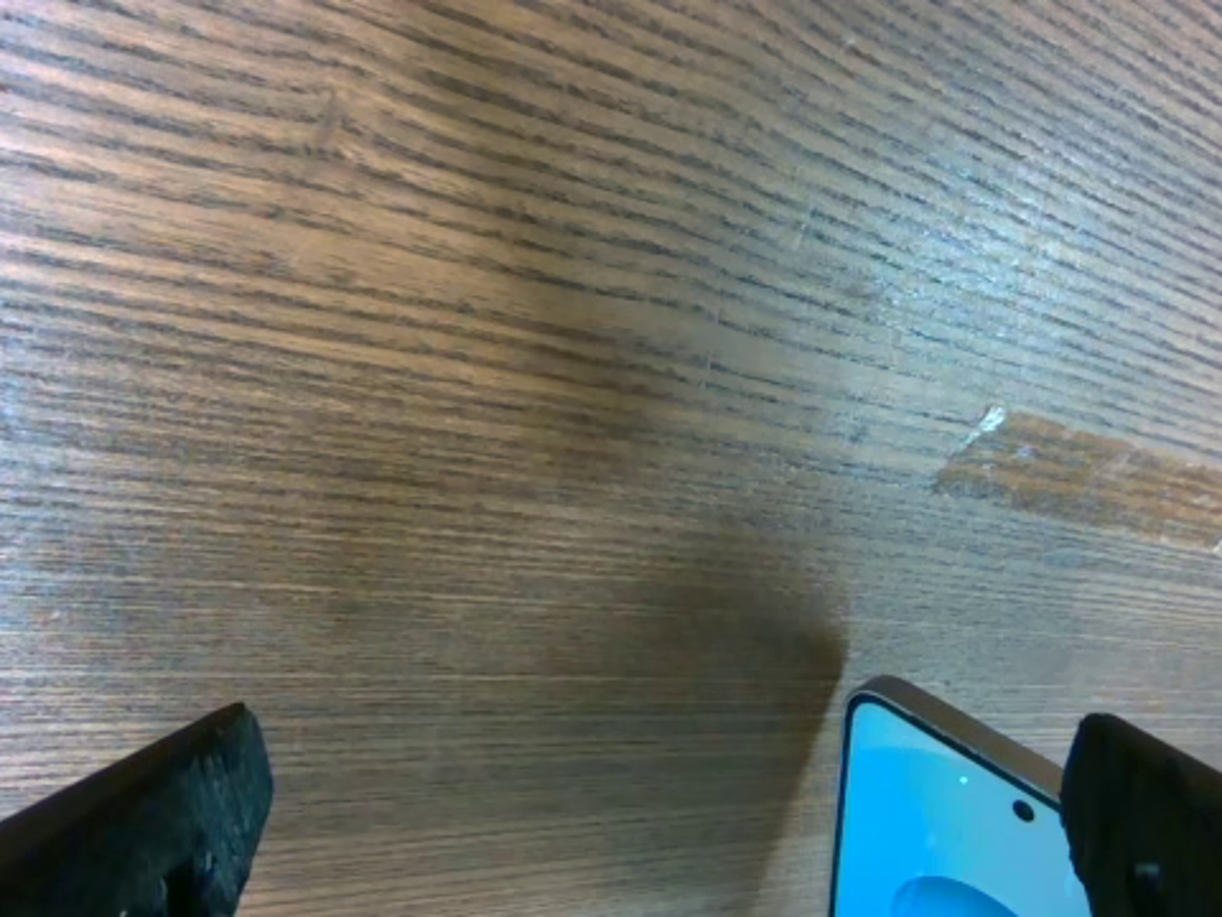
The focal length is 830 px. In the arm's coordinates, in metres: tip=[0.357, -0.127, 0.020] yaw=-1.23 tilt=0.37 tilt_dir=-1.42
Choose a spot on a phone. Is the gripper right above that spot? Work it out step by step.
Phone: at (950, 841)
Spot straight below the gripper: (591, 580)
Gap right in the picture: about 0.052 m
Gap up in the picture: about -0.046 m
Picture right, in the arm's axes = (cos(yaw), sin(yaw)) = (cos(-1.23), sin(-1.23)) = (0.334, -0.942)
Picture up, in the arm's axes = (-sin(yaw), cos(yaw)) = (0.942, 0.334)
Move = gap right * picture right + gap up * picture up = 0.052 * (0.334, -0.942) + (-0.046) * (0.942, 0.334) = (-0.026, -0.064) m
Target = tip + move = (0.357, -0.127) + (-0.026, -0.064) = (0.331, -0.191) m
Length of the move = sqrt((-0.026)^2 + (-0.064)^2) = 0.069 m
Lined up (within 0.02 m)? 0.069 >= 0.02, so no
